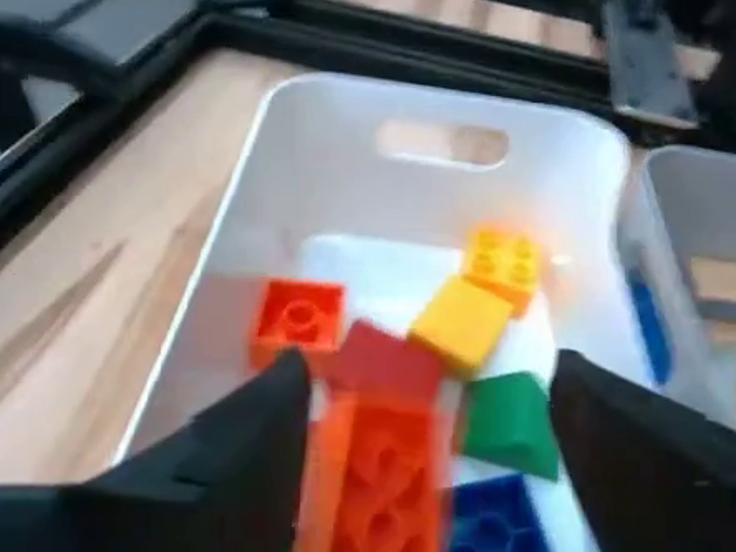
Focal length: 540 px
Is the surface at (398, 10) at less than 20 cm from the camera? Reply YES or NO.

NO.

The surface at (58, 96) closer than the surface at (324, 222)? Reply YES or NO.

NO.

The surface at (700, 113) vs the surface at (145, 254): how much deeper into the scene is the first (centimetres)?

9.7 cm.

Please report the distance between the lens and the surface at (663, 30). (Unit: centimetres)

41.8 cm.

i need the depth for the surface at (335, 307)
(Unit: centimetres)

20.7 cm.

